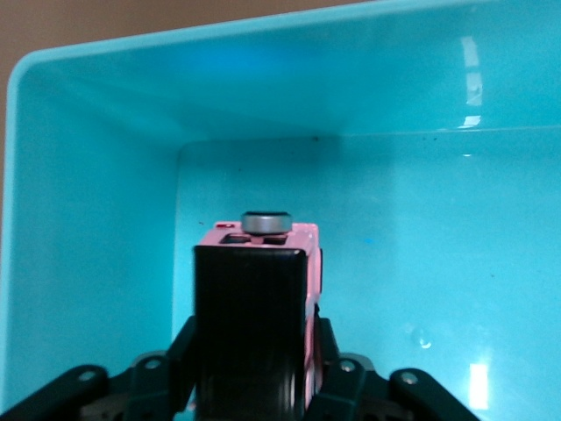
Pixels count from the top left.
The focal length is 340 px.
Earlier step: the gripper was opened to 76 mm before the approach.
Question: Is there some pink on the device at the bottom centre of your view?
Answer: Yes, there is.

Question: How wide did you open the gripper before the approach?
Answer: 76 mm

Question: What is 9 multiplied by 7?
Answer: It's 63.

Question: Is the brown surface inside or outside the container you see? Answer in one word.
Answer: Outside

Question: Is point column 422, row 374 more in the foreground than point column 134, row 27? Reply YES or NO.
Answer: YES.

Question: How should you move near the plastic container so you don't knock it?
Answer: Lower slowly and keep your gripper clear of its walls.

